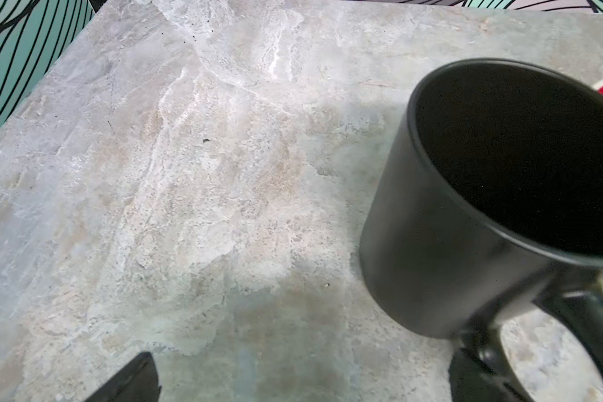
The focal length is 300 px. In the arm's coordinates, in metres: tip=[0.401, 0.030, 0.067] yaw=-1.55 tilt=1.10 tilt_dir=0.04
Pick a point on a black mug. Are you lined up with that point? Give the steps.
Black mug: at (583, 200)
Where the gripper would land if it went straight down: (302, 386)
Error right in the picture: about 0.108 m
Error up in the picture: about 0.050 m
Picture right, in the arm's axes = (cos(yaw), sin(yaw)) = (cos(-1.55), sin(-1.55)) = (0.021, -1.000)
Picture up, in the arm's axes = (-sin(yaw), cos(yaw)) = (1.000, 0.021)
Move = error right * picture right + error up * picture up = 0.108 * (0.021, -1.000) + 0.050 * (1.000, 0.021) = (0.052, -0.107) m
Target = tip + move = (0.401, 0.030) + (0.052, -0.107) = (0.453, -0.077) m
Length of the move = sqrt(0.052^2 + (-0.107)^2) = 0.119 m
Lined up (within 0.02 m)? 0.119 >= 0.02, so no
